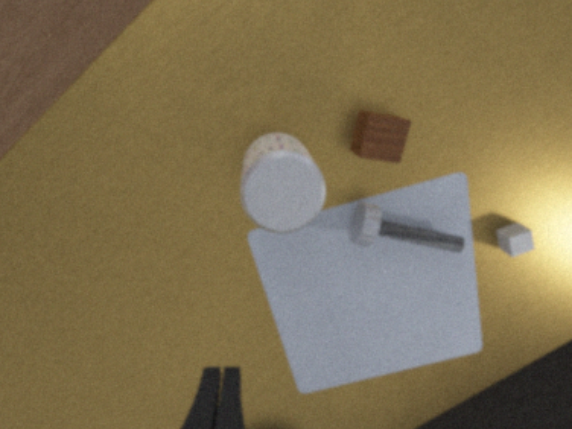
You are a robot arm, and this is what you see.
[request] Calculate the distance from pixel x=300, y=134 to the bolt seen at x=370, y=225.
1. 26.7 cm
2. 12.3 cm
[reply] 2. 12.3 cm
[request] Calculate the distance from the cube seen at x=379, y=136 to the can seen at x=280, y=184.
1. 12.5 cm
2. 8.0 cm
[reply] 1. 12.5 cm
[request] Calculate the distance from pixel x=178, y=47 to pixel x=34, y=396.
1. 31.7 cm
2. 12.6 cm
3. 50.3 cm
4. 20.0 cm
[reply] 3. 50.3 cm
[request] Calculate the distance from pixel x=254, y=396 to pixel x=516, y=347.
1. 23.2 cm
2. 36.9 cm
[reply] 2. 36.9 cm
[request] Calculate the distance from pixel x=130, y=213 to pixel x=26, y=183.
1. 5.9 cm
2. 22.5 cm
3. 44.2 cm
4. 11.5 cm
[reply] 4. 11.5 cm
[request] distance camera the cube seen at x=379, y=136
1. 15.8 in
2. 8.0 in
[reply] 1. 15.8 in
